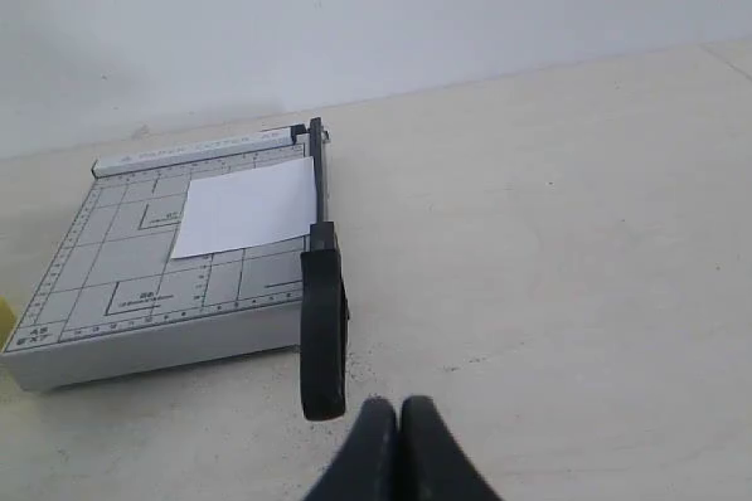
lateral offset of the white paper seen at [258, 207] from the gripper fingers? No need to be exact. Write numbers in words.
ten centimetres to the left
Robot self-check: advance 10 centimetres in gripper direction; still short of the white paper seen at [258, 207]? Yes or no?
yes
